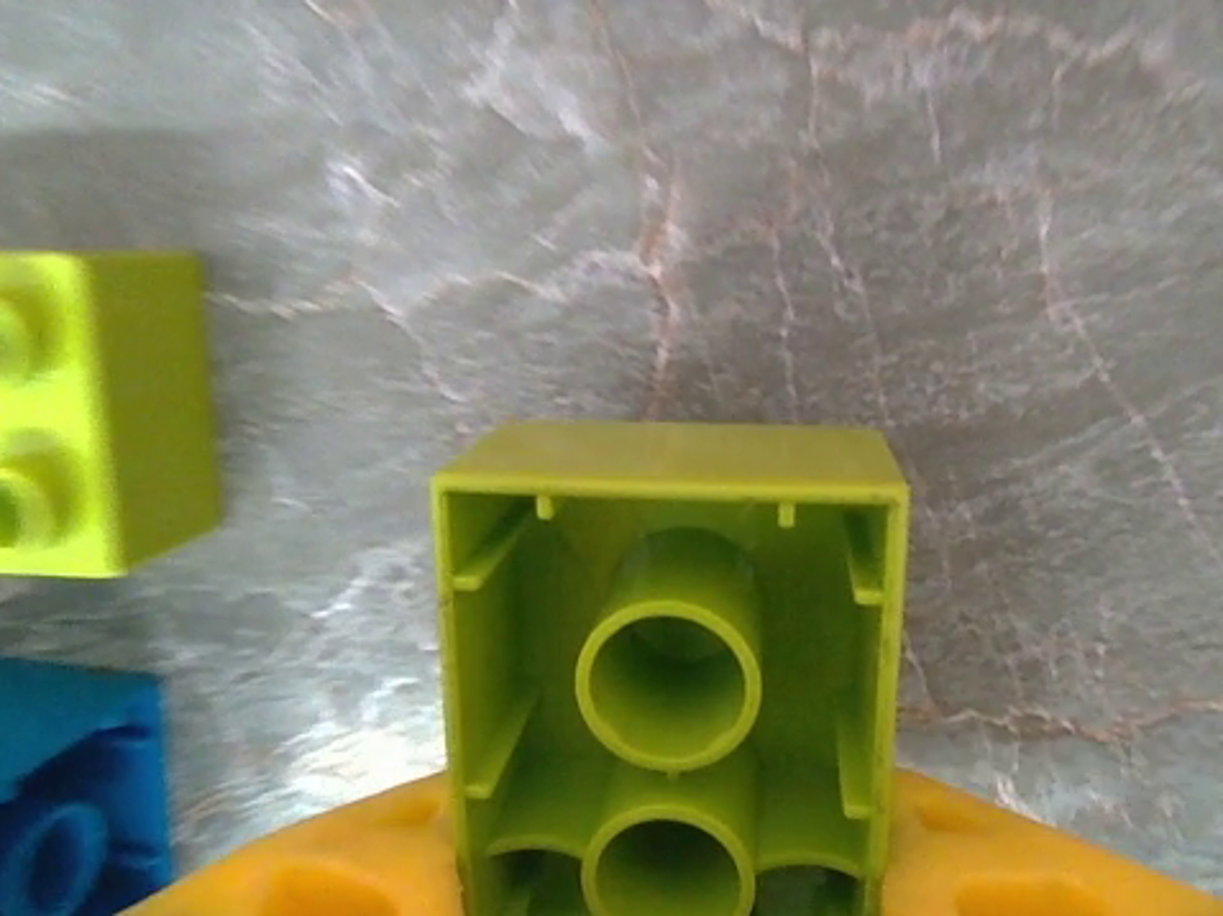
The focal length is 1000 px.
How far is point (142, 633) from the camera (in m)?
0.120
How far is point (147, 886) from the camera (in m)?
0.123
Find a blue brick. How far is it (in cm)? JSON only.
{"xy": [16, 840], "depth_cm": 10.2}
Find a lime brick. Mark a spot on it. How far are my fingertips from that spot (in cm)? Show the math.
Where the fingertips would meet: pixel (695, 823), depth ~ 9.3 cm
Lime brick: pixel (29, 405), depth ~ 9.4 cm
Ahead = object depth - fingertip depth = 9.4 - 9.3 = 0.1 cm
Right of the fingertips ~ -6.3 cm
Down from the fingertips ~ -3.9 cm
Straight-line distance = sqrt(ahead**2 + right**2 + down**2) = sqrt(0.1**2 + (-6.3)**2 + (-3.9)**2) = 7.4 cm
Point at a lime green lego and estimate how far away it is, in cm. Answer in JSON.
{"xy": [669, 610], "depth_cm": 6.7}
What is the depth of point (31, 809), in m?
0.106
